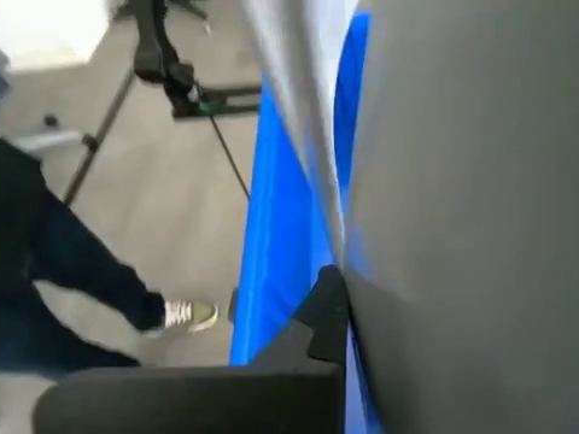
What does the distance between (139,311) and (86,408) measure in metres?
1.266

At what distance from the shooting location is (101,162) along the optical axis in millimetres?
1899

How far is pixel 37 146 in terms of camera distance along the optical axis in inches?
77.57

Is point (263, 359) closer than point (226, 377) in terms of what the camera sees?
No

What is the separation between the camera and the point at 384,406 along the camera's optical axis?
72 mm

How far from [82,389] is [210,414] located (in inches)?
0.46

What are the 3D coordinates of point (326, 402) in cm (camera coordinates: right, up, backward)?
(0.3, -1.7, -3.5)

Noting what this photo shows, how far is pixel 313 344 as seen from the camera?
0.209 feet

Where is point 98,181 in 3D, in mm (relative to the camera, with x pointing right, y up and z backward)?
(-874, 163, -1842)

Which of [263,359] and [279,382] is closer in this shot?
[279,382]

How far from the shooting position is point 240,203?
1.574m

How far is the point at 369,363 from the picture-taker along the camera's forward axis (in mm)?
84

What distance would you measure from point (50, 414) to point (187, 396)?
13 mm

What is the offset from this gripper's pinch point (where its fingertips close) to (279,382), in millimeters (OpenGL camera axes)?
(-19, 4, 74)

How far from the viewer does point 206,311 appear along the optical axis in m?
1.305

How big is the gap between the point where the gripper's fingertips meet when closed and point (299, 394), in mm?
76

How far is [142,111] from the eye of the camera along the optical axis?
2.010m

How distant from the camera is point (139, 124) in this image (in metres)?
1.970

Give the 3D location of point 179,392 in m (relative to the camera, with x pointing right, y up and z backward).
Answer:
(-0.010, -0.016, -0.035)
